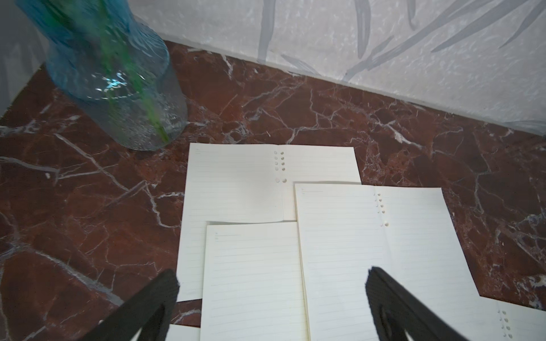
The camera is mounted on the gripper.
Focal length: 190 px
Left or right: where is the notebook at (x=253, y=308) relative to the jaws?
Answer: left
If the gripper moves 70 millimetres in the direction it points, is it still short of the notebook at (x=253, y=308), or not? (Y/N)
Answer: Y
